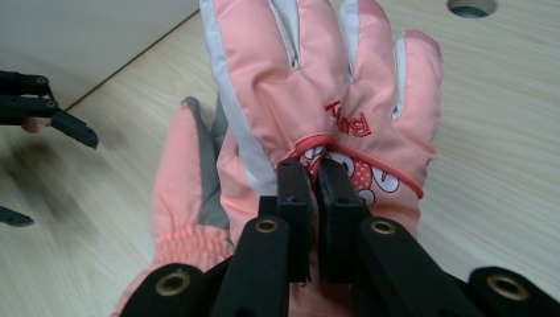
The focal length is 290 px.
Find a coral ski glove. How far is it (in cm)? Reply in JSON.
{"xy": [329, 91], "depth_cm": 10.4}
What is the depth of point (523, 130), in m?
0.231
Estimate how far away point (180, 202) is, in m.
0.204
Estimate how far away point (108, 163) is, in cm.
28.7
